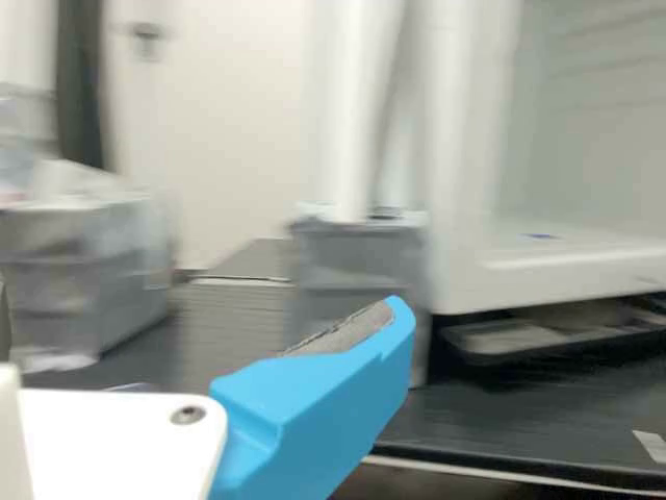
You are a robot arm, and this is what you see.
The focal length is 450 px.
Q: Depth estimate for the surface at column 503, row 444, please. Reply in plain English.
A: The surface at column 503, row 444 lies at roughly 24.7 cm from the camera.
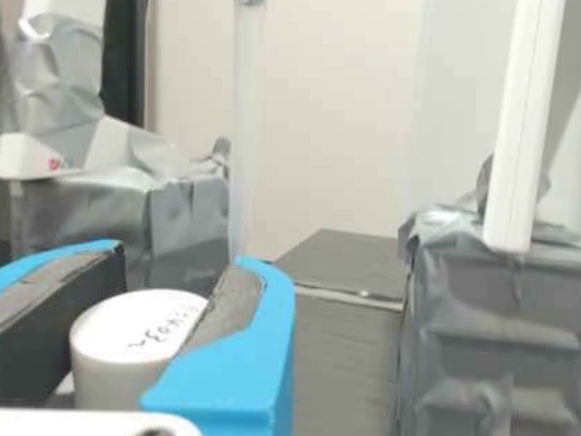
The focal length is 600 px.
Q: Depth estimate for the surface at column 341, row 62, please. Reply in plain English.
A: The surface at column 341, row 62 lies at roughly 103.5 cm from the camera.
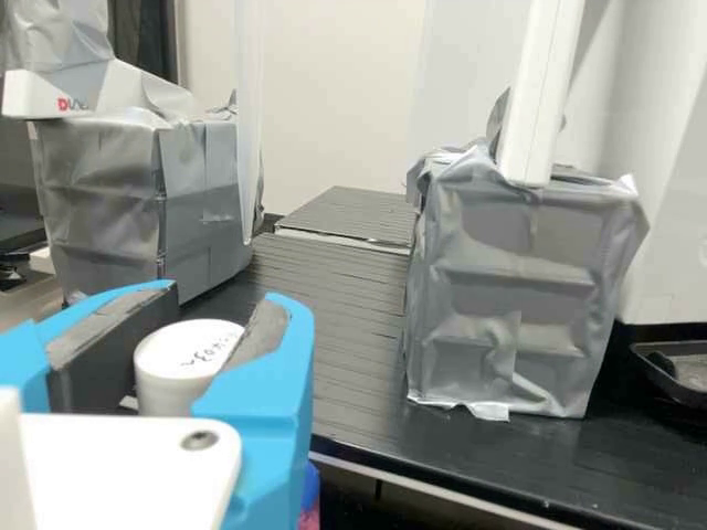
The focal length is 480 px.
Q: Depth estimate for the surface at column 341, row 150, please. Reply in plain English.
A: The surface at column 341, row 150 lies at roughly 100.1 cm from the camera.
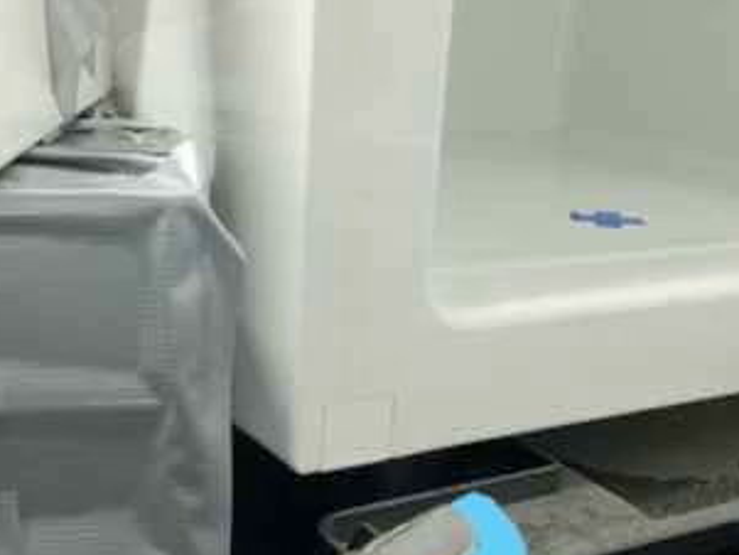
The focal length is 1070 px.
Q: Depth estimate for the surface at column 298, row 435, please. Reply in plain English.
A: The surface at column 298, row 435 lies at roughly 23.6 cm from the camera.
